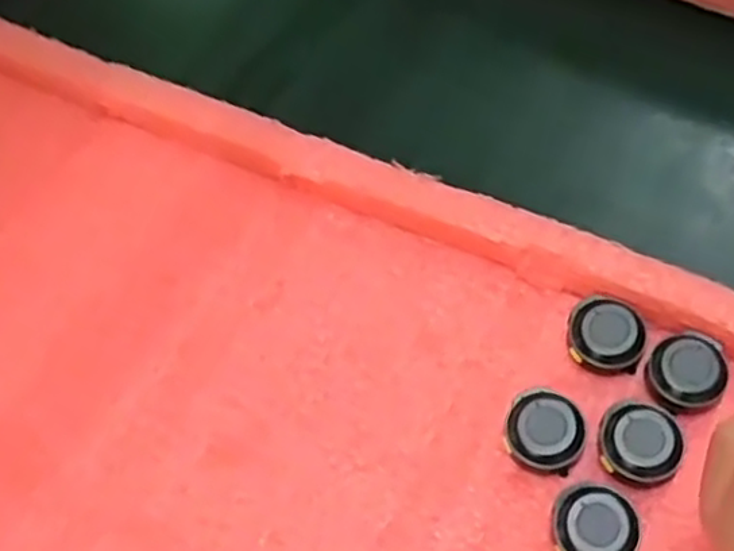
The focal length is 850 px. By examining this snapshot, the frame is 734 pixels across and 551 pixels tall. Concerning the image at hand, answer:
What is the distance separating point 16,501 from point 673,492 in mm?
243

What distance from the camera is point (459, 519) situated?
30.8 centimetres

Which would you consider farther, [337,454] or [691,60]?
[691,60]

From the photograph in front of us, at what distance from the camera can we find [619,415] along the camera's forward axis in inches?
12.22

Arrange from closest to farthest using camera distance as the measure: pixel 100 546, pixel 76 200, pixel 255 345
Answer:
pixel 100 546 < pixel 255 345 < pixel 76 200

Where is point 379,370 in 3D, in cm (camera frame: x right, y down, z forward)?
(0.5, 3.8, 33.9)

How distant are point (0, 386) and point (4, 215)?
0.09 metres

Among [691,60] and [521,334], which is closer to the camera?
[521,334]

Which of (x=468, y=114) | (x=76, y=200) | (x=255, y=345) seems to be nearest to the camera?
(x=255, y=345)

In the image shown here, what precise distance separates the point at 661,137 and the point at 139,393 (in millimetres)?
275

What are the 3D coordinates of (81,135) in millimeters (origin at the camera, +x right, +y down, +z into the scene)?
(-136, -67, 413)

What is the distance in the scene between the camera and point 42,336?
35.9cm

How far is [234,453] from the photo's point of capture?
12.97 inches

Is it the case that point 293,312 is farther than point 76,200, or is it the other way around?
point 76,200

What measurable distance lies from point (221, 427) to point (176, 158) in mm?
133

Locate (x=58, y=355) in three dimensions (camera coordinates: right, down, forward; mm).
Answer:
(-126, 33, 354)

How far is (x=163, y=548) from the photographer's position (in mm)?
314

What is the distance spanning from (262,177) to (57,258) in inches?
3.78

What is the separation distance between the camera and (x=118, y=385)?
345mm

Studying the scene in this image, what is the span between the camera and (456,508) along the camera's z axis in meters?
0.31

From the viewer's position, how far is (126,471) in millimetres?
329

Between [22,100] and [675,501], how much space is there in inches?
13.84

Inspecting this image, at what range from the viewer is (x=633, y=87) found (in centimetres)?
42.7
